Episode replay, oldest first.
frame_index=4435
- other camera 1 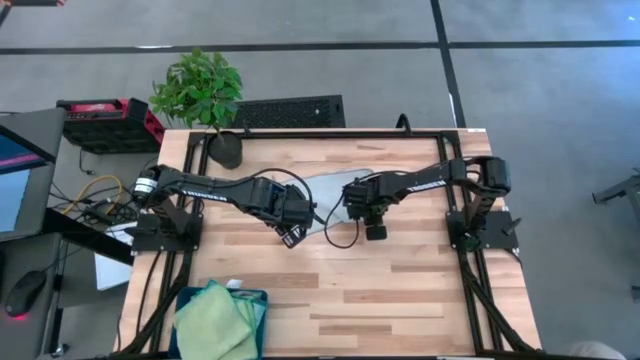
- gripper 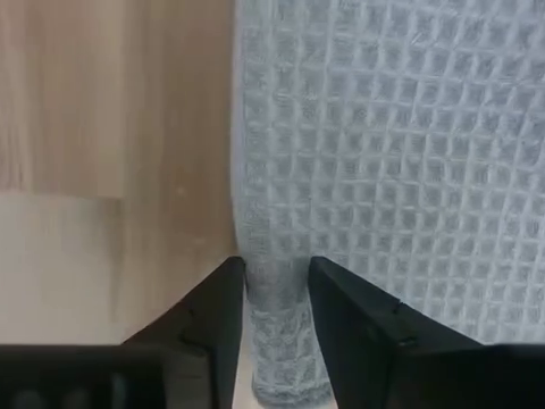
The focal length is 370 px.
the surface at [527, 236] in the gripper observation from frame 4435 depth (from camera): 125 mm
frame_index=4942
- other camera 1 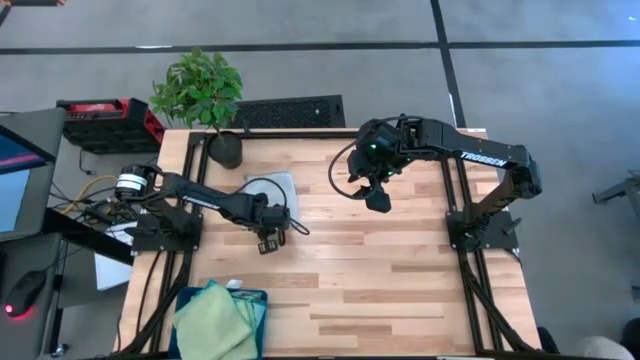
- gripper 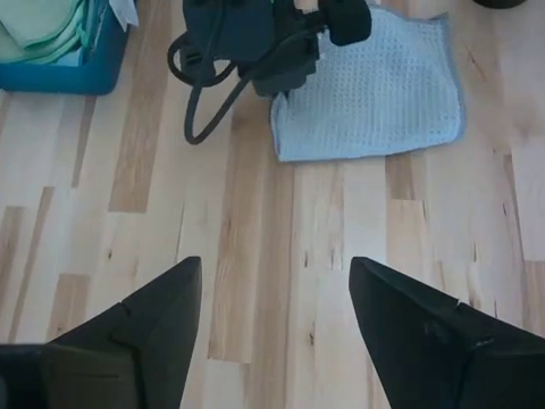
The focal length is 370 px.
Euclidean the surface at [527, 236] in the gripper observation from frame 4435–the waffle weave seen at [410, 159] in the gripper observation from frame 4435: 50 mm
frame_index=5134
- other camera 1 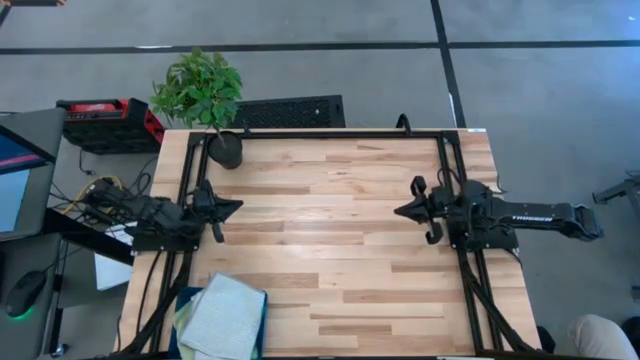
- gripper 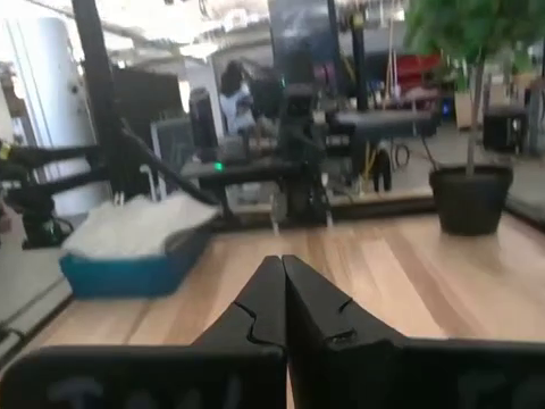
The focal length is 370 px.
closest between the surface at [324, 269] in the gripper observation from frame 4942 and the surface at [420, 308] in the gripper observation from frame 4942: the surface at [420, 308] in the gripper observation from frame 4942
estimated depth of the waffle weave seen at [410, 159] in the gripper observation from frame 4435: 110 mm
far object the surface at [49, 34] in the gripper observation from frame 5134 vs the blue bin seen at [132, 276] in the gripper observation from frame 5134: the surface at [49, 34] in the gripper observation from frame 5134
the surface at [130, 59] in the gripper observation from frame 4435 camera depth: 98 mm
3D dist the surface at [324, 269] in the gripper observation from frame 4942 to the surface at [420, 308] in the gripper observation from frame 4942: 315 mm
